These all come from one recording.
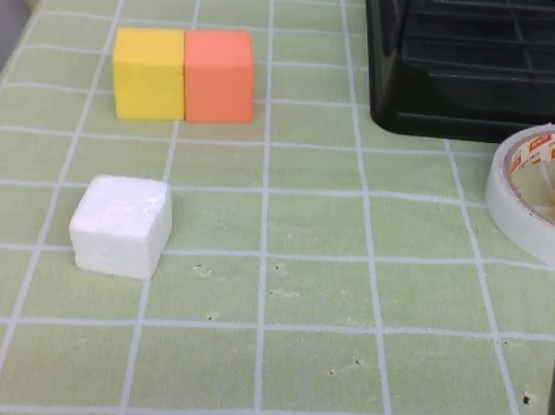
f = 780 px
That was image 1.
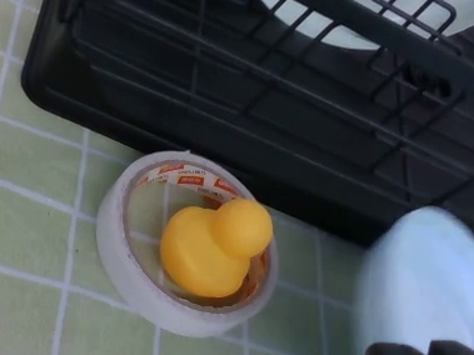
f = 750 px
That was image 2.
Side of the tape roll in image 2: left.
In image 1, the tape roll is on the right.
